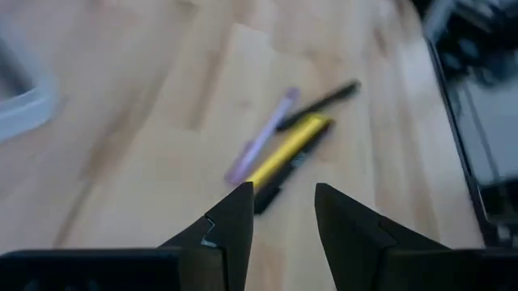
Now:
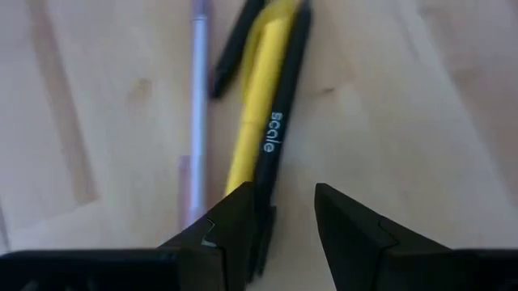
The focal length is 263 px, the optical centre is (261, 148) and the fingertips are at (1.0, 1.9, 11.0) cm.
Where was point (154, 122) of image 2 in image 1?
[243, 120]
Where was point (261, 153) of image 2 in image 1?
[288, 161]
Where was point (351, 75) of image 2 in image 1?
[336, 159]
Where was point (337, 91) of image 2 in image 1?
[327, 162]
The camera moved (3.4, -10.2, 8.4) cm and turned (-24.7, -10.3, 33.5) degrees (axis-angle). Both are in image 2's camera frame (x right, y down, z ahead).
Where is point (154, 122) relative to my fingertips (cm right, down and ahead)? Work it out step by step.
Same point in image 1: (243, 120)
Lens distortion: small
With the camera's turn undone = (243, 120) rotated by (24.7, 10.3, -33.5) degrees = (239, 2)
Shift in y = 2 - 122 = -120 px
Pixels from centre = 2 - 148 = -146 px
Depth = (focal length × move down - pixels from centre × move ahead) / shift = (263 × (-10.2) - (-146) × 8.4) / (-120) = (-2682.6 - (-1226.4)) / (-120) = -1456.2 / (-120) = 12.1 cm
Right of the camera = (x - centre x) × depth / focal length = (154 - 261) × 12.1 / 263 = -4.9 cm
Down from the camera = (y - centre y) × depth / focal length = (122 - 148) × 12.1 / 263 = -1.2 cm
Offset = (right, down, depth) - fingertips = (-4.9, -1.2, 12.1) - (1.0, 1.9, 11.0) = (-5.9, -3.1, 1.1) cm
Between the fingers? no
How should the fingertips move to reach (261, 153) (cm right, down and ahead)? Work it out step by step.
Same point in image 1: (288, 161)
Lens distortion: small
With the camera's turn undone = (288, 161) rotated by (24.7, 10.3, -33.5) degrees = (307, 12)
Shift in y = 12 - 153 = -141 px
Pixels from centre = 12 - 148 = -136 px
Depth = (focal length × move down - pixels from centre × move ahead) / shift = (263 × (-10.2) - (-136) × 8.4) / (-141) = (-2682.6 - (-1142.4)) / (-141) = -1540.2 / (-141) = 10.9 cm
Right of the camera = (x - centre x) × depth / focal length = (261 - 261) × 10.9 / 263 = 0.0 cm
Down from the camera = (y - centre y) × depth / focal length = (153 - 148) × 10.9 / 263 = 0.2 cm
Offset = (right, down, depth) - fingertips = (0.0, 0.2, 10.9) - (1.0, 1.9, 11.0) = (-1.0, -1.7, -0.1) cm
Between the fingers? maybe
